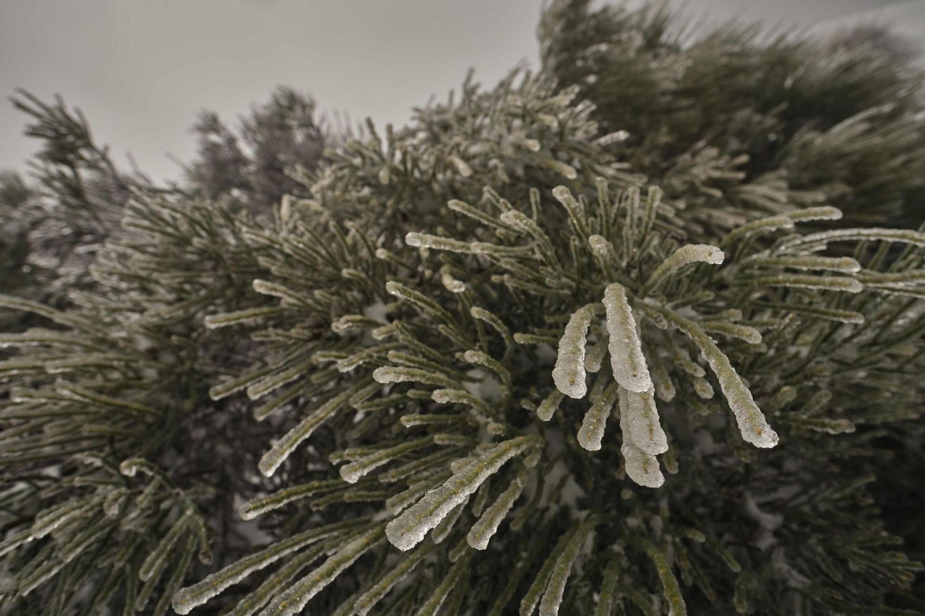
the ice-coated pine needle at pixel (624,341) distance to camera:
12.9 centimeters
